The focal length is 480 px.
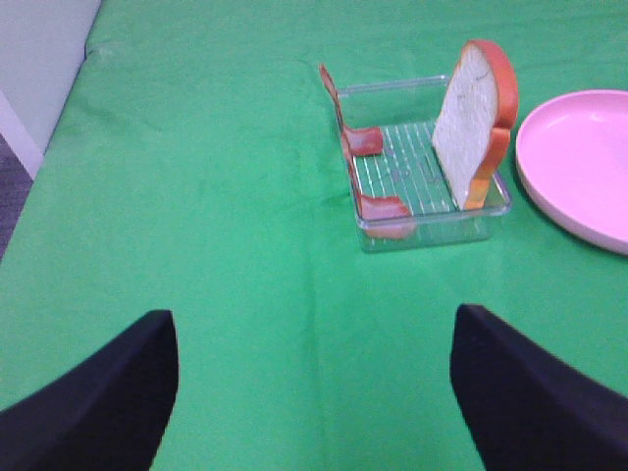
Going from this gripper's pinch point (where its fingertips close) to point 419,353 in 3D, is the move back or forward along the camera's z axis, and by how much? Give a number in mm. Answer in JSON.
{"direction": "forward", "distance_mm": 263}

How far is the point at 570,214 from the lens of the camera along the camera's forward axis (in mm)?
430

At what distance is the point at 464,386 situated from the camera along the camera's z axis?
113 millimetres

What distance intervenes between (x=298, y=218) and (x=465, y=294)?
0.557 feet

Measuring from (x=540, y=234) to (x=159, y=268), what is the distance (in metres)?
0.353

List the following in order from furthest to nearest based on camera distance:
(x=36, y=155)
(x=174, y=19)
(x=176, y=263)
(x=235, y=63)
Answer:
(x=174, y=19)
(x=235, y=63)
(x=36, y=155)
(x=176, y=263)

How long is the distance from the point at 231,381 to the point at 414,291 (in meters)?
0.169

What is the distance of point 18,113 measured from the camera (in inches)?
20.19

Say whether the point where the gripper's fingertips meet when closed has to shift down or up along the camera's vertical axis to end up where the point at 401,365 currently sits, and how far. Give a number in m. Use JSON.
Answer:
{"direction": "down", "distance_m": 0.086}

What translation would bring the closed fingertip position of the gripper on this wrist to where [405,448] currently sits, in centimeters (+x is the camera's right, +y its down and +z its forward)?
(6.5, 13.2, 22.0)

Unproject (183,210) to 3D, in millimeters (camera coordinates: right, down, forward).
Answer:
(-130, -4, 490)

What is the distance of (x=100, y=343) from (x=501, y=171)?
41.4cm

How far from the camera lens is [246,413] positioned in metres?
0.361

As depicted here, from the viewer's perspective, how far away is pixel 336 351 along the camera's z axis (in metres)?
0.387

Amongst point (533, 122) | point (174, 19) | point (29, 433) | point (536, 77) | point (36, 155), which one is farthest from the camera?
point (174, 19)

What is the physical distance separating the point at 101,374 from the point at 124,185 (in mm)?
464

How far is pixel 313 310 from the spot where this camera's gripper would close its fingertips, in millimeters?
295

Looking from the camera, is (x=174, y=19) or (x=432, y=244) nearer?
(x=432, y=244)

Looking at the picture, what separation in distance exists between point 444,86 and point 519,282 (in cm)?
23.1

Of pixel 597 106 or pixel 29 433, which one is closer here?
pixel 29 433

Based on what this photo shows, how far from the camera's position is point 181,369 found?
1.261 feet

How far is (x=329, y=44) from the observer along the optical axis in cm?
67.2

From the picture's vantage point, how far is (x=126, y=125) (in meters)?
0.581

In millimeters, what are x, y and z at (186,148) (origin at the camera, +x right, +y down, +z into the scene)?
(-142, -74, 549)

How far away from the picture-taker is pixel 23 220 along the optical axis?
492 millimetres

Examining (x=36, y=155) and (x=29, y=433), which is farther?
(x=36, y=155)

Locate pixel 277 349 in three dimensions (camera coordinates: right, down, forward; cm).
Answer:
(-2.8, 10.9, 39.1)
